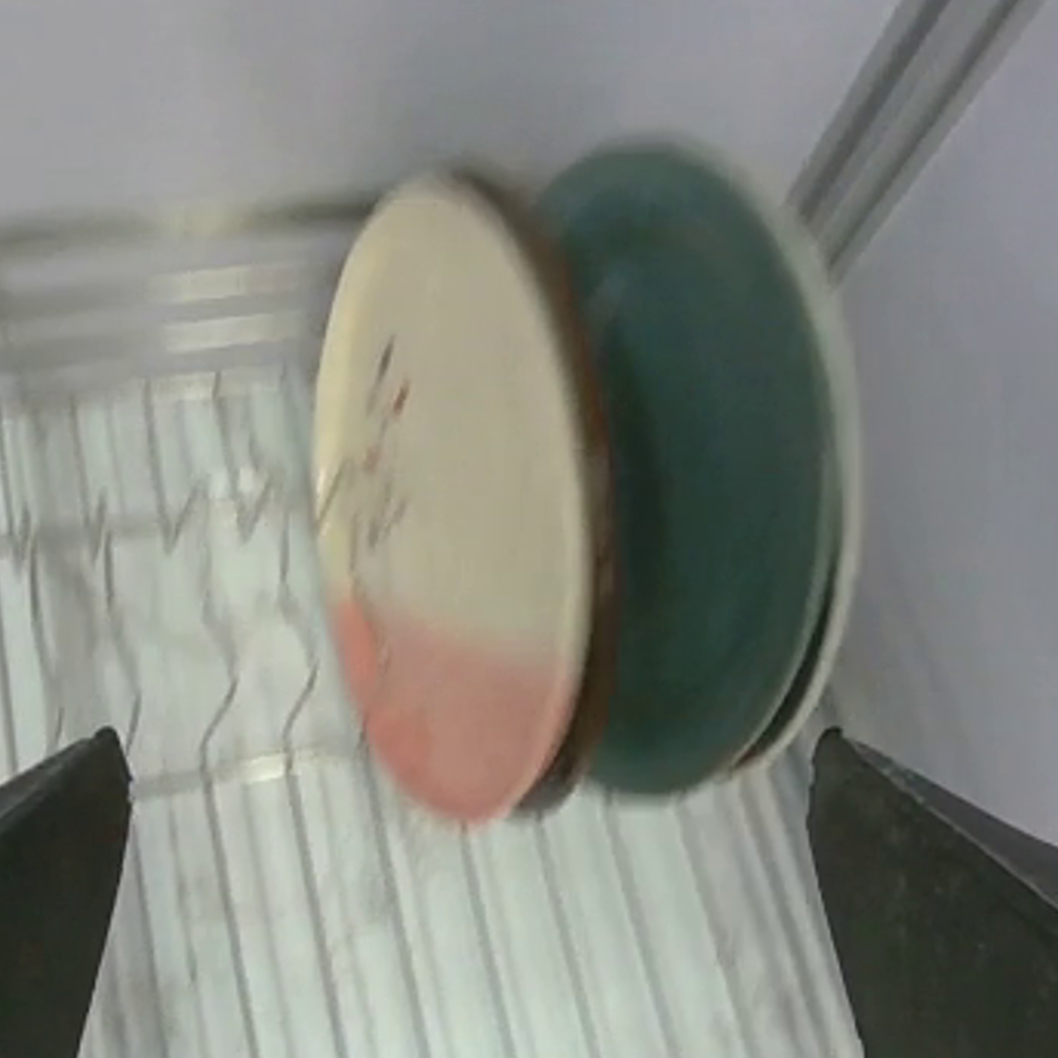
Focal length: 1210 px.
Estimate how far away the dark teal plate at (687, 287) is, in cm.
37.6
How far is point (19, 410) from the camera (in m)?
0.51
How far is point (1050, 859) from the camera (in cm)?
10.3
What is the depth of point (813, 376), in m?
0.33
